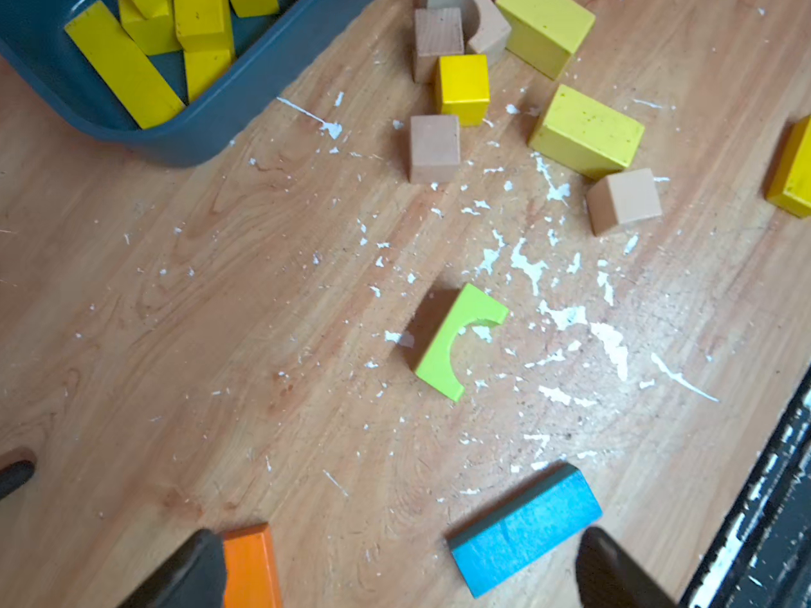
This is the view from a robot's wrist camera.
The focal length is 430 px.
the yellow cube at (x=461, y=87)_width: 0.033 meters
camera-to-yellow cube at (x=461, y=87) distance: 0.267 meters
